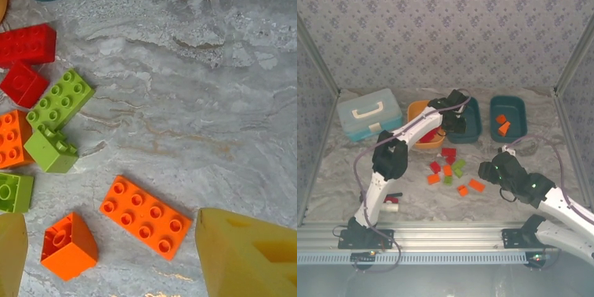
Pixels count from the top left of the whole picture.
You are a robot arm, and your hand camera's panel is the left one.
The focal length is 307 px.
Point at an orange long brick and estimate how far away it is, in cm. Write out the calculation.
Pixel: (145, 215)
Edges: (107, 193), (182, 241)
Size in the image = √((182 - 107)² + (241 - 193)²) = 89 px
Real size ≈ 6.3 cm
Distance from the camera = focal length × real size / size in the image = 307 × 6.3 / 89 = 21.7 cm
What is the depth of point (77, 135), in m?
0.27
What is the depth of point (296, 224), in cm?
19.1
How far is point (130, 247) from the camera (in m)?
0.23
